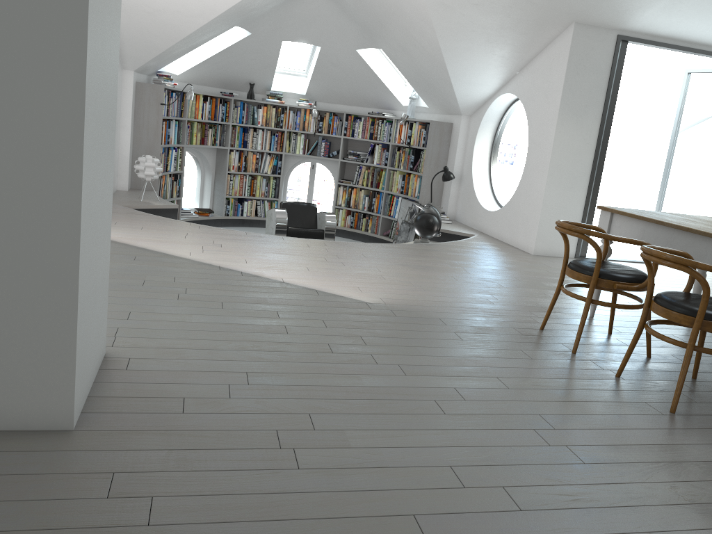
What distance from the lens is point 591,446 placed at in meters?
2.46

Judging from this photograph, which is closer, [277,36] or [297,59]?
[277,36]

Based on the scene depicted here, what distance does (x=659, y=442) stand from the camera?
8.43 feet

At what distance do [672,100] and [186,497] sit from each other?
21931 millimetres

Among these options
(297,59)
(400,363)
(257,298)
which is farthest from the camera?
(297,59)

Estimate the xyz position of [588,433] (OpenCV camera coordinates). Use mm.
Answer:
(970, 772, 2571)

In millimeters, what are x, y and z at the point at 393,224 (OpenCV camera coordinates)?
(586, -382, 9702)

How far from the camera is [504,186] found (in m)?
23.3

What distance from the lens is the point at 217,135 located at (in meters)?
9.60

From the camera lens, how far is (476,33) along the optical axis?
656 centimetres

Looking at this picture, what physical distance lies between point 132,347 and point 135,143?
18.6ft

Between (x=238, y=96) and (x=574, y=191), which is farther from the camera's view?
(x=238, y=96)

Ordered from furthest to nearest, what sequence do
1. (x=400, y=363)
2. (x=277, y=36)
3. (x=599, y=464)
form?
(x=277, y=36) → (x=400, y=363) → (x=599, y=464)

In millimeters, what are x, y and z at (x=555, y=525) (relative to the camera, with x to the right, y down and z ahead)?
(617, 857, 1909)

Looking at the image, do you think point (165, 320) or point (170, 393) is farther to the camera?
point (165, 320)

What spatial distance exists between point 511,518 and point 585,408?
1074mm

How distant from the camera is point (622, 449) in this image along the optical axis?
8.09 ft

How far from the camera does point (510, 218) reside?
24.0 ft

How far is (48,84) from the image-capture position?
1.87 m

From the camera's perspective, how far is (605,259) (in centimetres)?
399

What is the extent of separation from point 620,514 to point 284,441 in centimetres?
115

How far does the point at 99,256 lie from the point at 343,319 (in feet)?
5.37

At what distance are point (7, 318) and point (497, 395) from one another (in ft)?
6.63
